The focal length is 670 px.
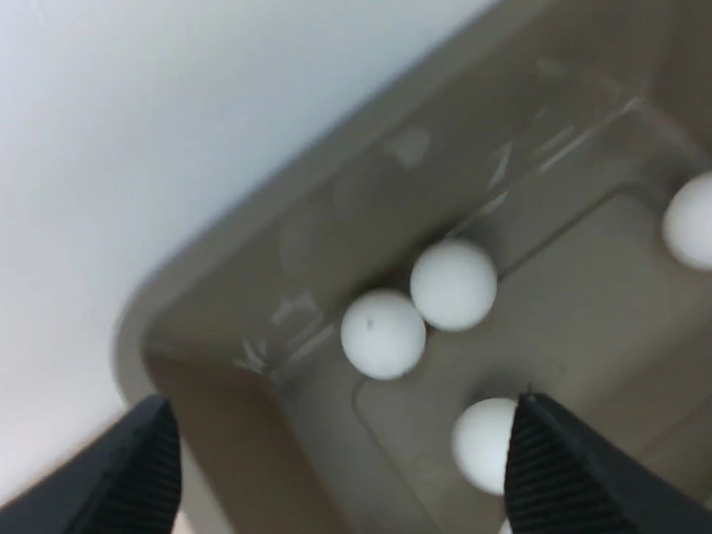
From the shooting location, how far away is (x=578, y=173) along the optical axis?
1.139 ft

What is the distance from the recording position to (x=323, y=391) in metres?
0.342

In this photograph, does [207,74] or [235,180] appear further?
[235,180]

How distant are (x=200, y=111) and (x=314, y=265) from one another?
0.335 ft

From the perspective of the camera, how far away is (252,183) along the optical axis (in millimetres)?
285

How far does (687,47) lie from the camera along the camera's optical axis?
31.5 centimetres

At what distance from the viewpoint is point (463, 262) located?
306mm

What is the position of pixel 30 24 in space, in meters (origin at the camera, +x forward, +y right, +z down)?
(0.173, -0.085, -0.064)

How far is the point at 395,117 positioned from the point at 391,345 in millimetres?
103

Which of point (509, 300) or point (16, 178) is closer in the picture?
point (16, 178)

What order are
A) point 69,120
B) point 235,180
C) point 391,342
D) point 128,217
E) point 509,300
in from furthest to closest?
point 509,300, point 391,342, point 235,180, point 128,217, point 69,120

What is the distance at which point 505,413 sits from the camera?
11.44 inches

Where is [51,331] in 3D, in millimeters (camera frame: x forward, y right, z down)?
(281, -130, 27)

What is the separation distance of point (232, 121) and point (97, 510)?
189mm

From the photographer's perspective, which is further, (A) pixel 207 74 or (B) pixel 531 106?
(B) pixel 531 106

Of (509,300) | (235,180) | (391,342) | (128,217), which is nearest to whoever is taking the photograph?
(128,217)

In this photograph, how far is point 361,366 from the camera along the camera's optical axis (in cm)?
31.8

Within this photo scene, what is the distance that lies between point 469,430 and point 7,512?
0.237 metres

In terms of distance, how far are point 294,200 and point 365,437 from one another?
0.423 ft

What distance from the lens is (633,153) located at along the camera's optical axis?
344 millimetres

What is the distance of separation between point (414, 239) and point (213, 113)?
5.49 inches

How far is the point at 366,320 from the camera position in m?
0.310

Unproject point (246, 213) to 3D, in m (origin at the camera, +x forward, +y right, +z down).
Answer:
(0.276, -0.045, -0.022)
